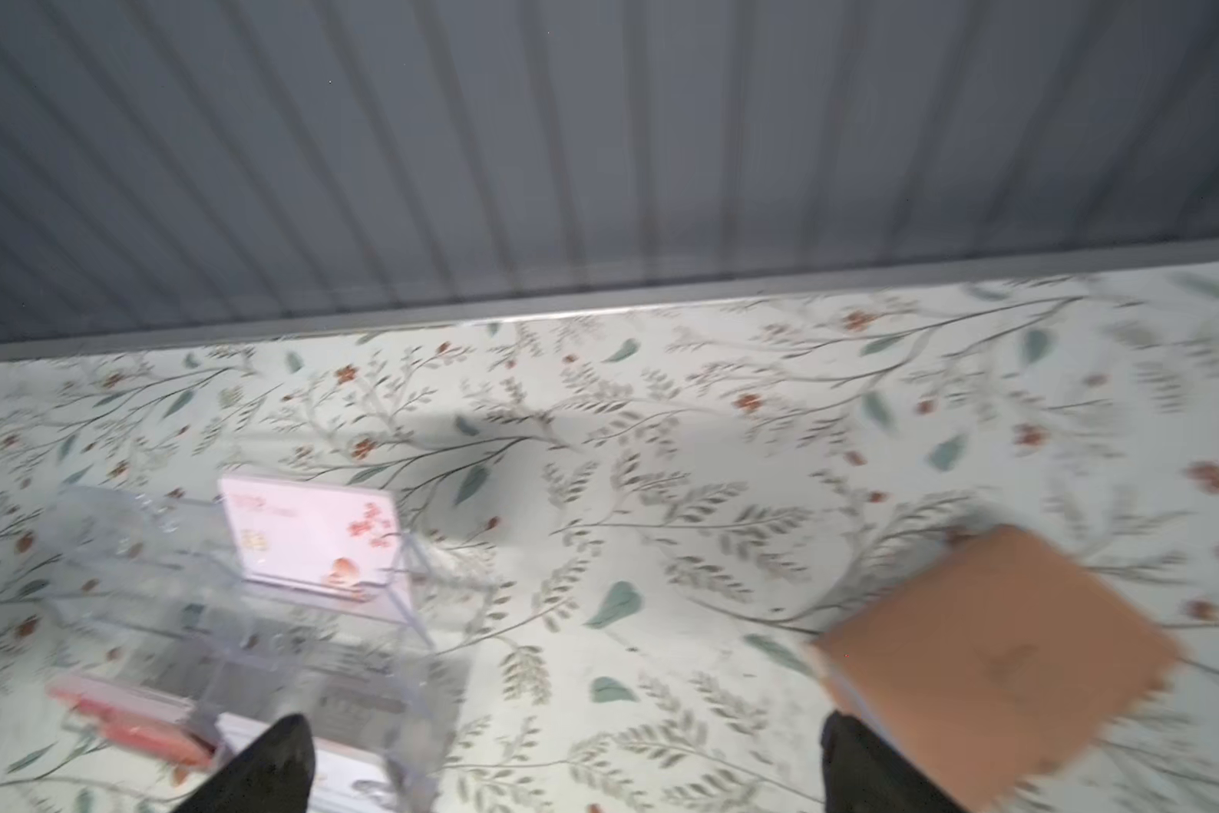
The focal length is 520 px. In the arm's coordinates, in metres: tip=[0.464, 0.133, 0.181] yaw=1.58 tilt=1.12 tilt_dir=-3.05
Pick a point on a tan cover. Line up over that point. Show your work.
Tan cover: at (1004, 654)
Spot straight below the gripper: (630, 811)
Offset right in the picture: about 0.151 m
Offset up in the picture: about 0.042 m
Picture right, in the arm's axes = (cos(yaw), sin(yaw)) = (cos(1.58), sin(1.58)) = (-0.009, 1.000)
Picture up, in the arm's axes = (-sin(yaw), cos(yaw)) = (-1.000, -0.009)
Move = offset right * picture right + offset up * picture up = 0.151 * (-0.009, 1.000) + 0.042 * (-1.000, -0.009) = (-0.043, 0.151) m
New position = tip + move = (0.464, 0.133) + (-0.043, 0.151) = (0.421, 0.284) m
Length of the move = sqrt((-0.043)^2 + 0.151^2) = 0.157 m
Lined up to begin with (within 0.02 m)? 0.157 >= 0.02, so no
